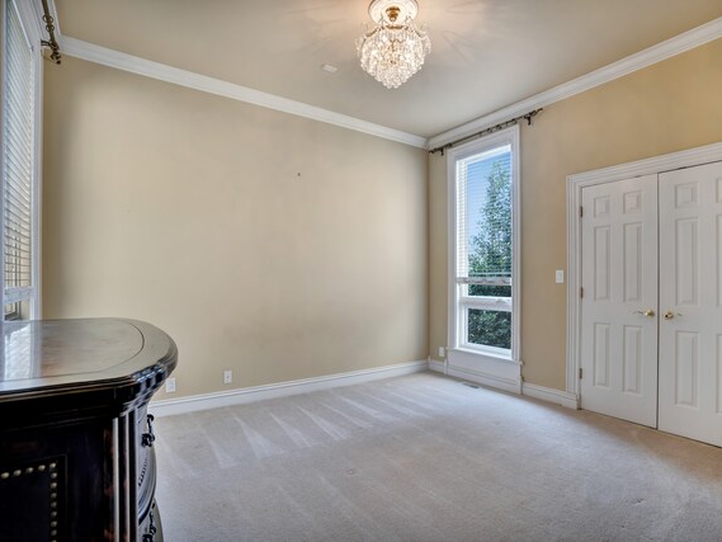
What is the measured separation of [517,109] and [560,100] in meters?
0.45

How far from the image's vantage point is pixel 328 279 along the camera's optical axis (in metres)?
4.47

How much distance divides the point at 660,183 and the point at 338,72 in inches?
110

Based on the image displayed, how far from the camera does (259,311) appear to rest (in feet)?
13.2

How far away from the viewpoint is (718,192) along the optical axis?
2841 mm

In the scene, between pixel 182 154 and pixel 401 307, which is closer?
pixel 182 154

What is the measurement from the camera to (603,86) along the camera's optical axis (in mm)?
3493

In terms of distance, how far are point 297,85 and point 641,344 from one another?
3.75 meters

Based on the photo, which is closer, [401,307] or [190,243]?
[190,243]

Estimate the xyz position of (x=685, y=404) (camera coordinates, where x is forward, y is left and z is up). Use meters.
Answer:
(2.99, -2.45, -1.00)

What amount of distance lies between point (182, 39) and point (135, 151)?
3.19 feet

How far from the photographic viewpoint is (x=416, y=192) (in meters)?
5.24

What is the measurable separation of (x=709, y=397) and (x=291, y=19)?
4.00 meters

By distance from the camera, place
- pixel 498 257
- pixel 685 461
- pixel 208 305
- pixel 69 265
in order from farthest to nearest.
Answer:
1. pixel 498 257
2. pixel 208 305
3. pixel 69 265
4. pixel 685 461

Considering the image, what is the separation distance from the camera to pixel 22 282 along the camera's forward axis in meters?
2.52

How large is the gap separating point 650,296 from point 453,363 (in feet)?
7.53

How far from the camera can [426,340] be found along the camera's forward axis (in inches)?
210

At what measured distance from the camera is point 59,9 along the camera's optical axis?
2797 millimetres

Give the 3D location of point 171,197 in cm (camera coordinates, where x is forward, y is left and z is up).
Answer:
(359, 164, 64)

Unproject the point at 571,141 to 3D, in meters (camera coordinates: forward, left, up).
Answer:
(3.74, -1.97, 1.21)

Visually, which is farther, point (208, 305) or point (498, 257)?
point (498, 257)

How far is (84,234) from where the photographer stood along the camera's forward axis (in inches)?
127

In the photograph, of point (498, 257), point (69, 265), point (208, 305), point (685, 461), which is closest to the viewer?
point (685, 461)
